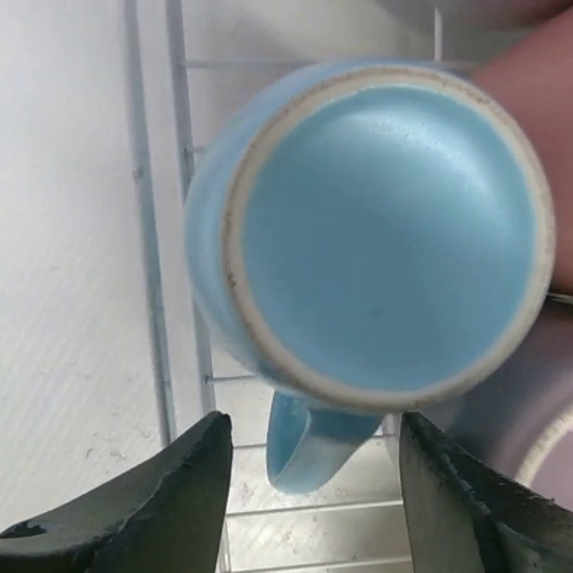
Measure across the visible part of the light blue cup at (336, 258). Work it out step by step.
Real size ≈ 6.4 cm
Edges: (216, 337), (523, 136)
Apparent size = sqrt((523 - 216)^2 + (337 - 136)^2) = 367 px
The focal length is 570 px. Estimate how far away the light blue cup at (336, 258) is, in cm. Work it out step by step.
Distance from the camera = focal length * real size / apparent size = 570 * 6.4 / 367 = 9.9 cm
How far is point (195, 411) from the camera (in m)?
0.248
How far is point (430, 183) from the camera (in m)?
0.098
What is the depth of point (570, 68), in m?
0.120
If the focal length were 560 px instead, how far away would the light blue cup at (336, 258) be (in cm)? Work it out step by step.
Distance from the camera = focal length * real size / apparent size = 560 * 6.4 / 367 = 9.8 cm
